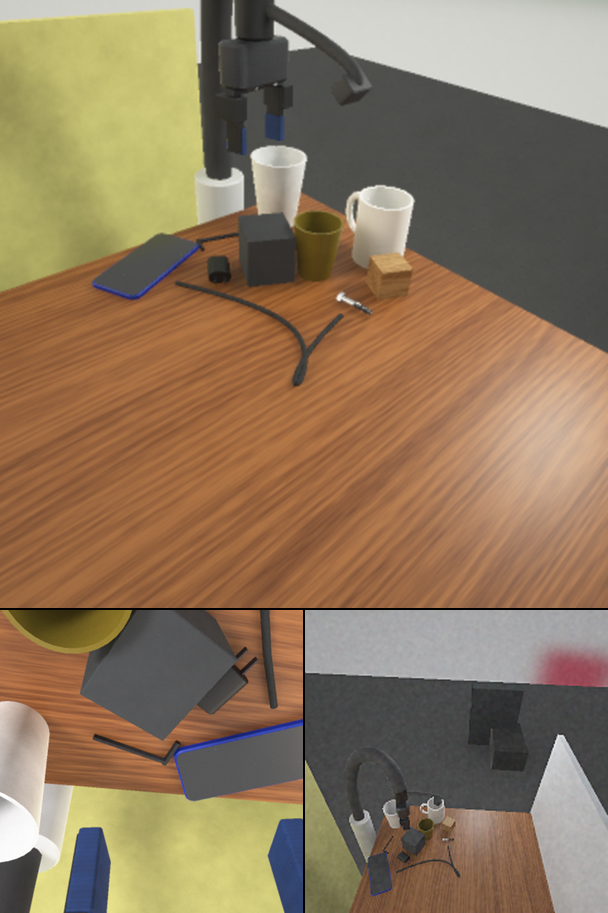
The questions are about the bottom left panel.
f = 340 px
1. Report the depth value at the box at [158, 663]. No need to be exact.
0.20 meters.
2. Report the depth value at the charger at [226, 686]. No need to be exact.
0.27 meters.
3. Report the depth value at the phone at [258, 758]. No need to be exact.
0.34 meters.
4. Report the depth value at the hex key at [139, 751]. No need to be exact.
0.33 meters.
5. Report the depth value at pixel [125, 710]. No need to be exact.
0.22 meters.
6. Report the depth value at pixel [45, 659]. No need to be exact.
0.27 meters.
